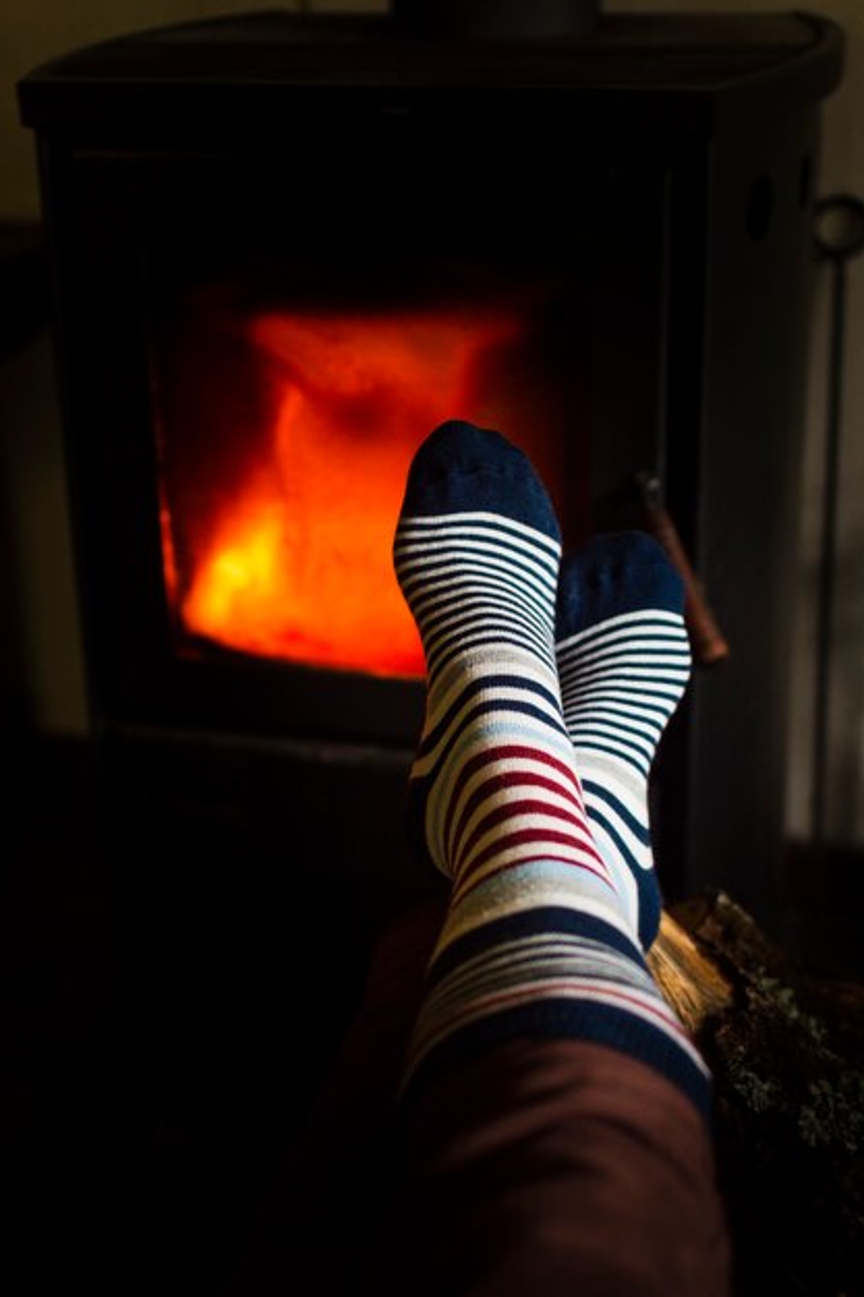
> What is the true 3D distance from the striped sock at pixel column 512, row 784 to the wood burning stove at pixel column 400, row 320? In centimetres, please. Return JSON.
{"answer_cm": 47.7}
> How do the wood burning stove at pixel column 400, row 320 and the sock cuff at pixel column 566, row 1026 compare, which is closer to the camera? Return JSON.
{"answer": "sock cuff"}
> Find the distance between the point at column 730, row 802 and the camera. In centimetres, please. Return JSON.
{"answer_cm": 166.5}
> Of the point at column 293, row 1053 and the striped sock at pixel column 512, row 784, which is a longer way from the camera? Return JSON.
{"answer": "point at column 293, row 1053"}
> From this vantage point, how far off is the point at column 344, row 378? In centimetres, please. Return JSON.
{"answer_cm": 156.5}
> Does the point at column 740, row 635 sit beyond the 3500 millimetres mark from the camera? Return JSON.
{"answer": false}
